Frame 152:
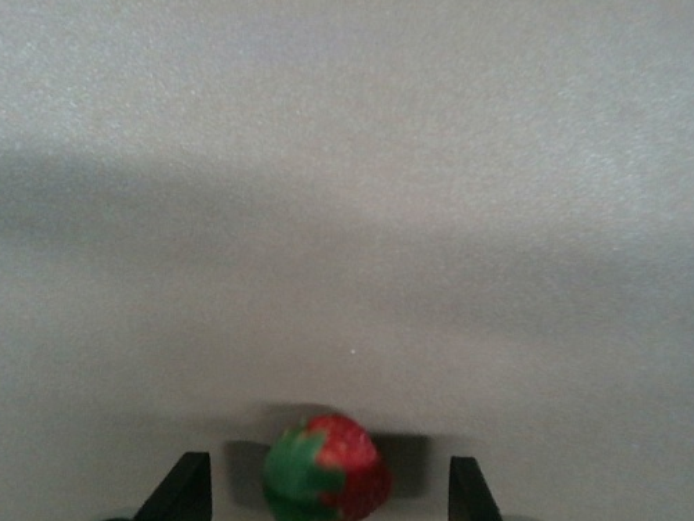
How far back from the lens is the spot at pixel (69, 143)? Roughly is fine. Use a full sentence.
The distance between the camera and the spot at pixel (69, 143) comes out to 14 cm.
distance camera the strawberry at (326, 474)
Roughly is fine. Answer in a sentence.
Seen from the camera, the strawberry at (326, 474) lies at a depth of 14 cm.
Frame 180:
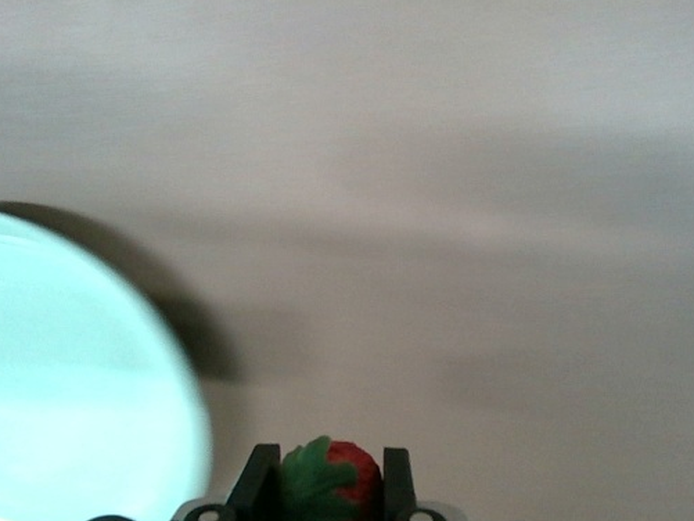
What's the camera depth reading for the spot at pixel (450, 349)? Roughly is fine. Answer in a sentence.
From the viewpoint of this photo, the spot at pixel (450, 349) is 25 cm away.
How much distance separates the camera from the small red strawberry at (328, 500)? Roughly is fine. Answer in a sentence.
The distance between the camera and the small red strawberry at (328, 500) comes out to 13 cm.
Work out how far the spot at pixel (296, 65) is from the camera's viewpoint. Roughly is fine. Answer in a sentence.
The z-distance from the camera to the spot at pixel (296, 65) is 22 cm.
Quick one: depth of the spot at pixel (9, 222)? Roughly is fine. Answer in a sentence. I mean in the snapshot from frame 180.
The distance from the camera to the spot at pixel (9, 222) is 22 cm.
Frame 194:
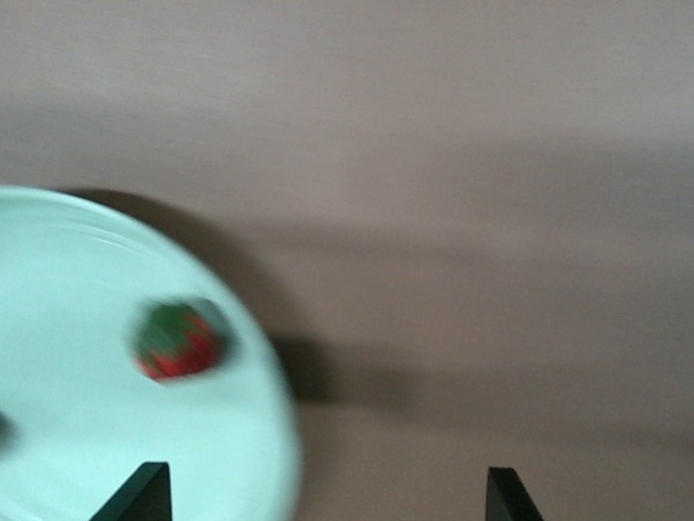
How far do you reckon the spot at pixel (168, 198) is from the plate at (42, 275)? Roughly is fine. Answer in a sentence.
The real-world distance between the spot at pixel (168, 198) and the plate at (42, 275) is approximately 6 cm.
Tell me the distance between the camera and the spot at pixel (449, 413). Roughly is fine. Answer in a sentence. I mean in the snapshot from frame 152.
The photo places the spot at pixel (449, 413) at a depth of 15 cm.
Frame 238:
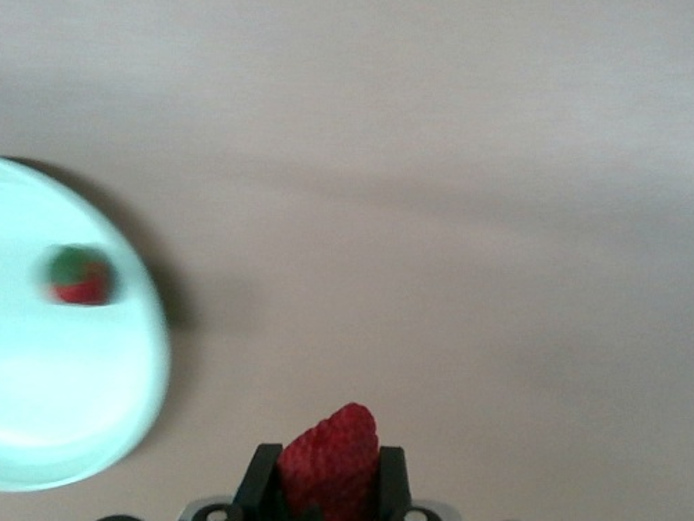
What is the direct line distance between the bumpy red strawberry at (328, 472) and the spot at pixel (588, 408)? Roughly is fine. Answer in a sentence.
The Euclidean distance from the bumpy red strawberry at (328, 472) to the spot at pixel (588, 408) measures 24 cm.
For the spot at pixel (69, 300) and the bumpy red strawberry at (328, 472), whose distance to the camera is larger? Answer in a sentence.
From the camera's viewpoint, the farther of the spot at pixel (69, 300) and the bumpy red strawberry at (328, 472) is the spot at pixel (69, 300).
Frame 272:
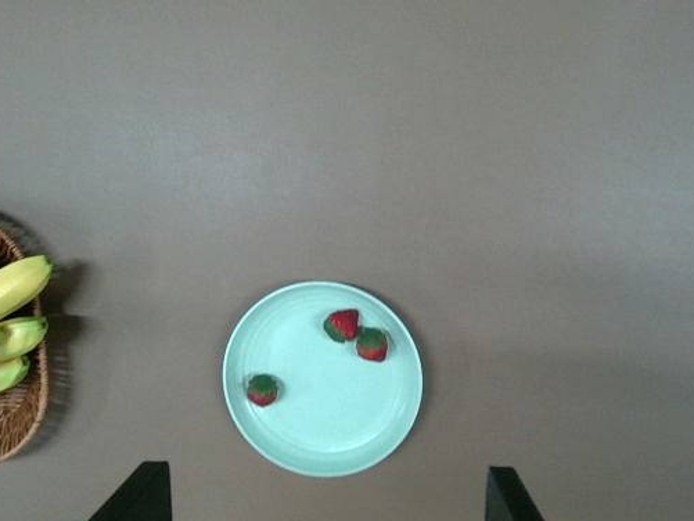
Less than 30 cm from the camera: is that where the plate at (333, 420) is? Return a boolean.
False
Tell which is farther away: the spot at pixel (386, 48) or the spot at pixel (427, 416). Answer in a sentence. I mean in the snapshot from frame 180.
Ranking the spot at pixel (386, 48) and the spot at pixel (427, 416) by depth, the farther comes out as the spot at pixel (427, 416).
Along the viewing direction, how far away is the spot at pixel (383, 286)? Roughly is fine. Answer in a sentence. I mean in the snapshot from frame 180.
The spot at pixel (383, 286) lies at roughly 24 cm from the camera.
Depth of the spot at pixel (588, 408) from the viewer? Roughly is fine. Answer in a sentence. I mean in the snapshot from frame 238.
In camera coordinates, the spot at pixel (588, 408) has a depth of 32 cm.
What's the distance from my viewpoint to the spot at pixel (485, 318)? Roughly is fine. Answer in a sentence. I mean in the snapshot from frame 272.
The spot at pixel (485, 318) appears at a camera distance of 53 cm.
